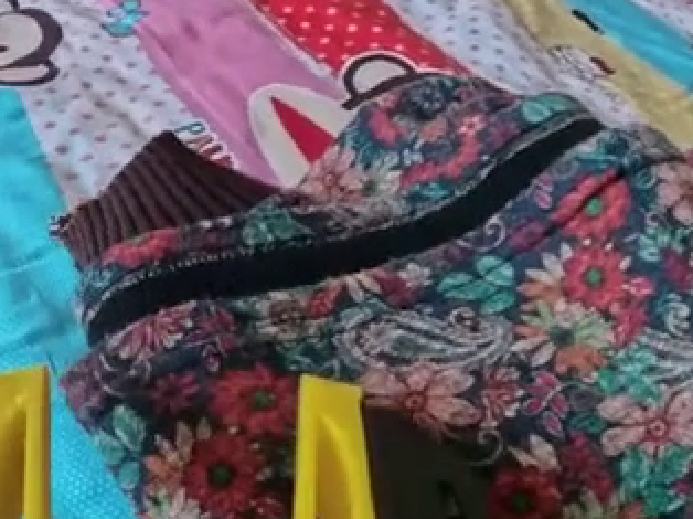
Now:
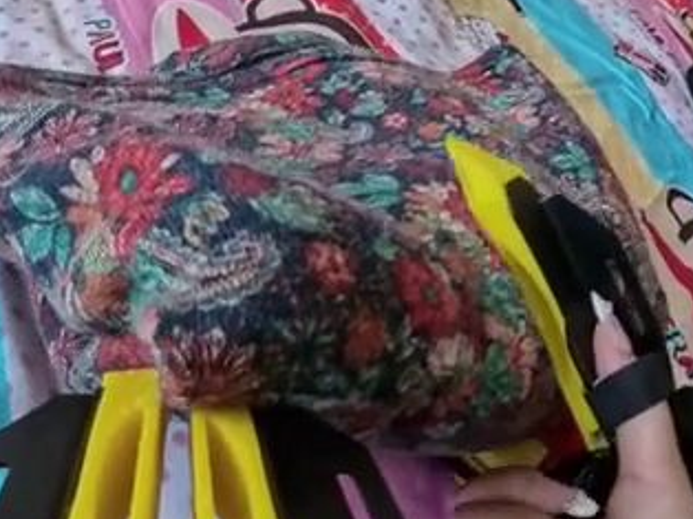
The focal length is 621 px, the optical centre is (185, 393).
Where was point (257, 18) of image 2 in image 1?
[359, 91]
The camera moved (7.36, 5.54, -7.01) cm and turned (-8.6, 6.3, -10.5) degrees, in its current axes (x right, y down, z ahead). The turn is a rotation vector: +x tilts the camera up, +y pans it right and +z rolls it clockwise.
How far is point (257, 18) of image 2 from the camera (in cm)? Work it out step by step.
In image 1: (359, 91)
Lens distortion: too large to triangulate
Depth by eye ≈ 48.7 cm
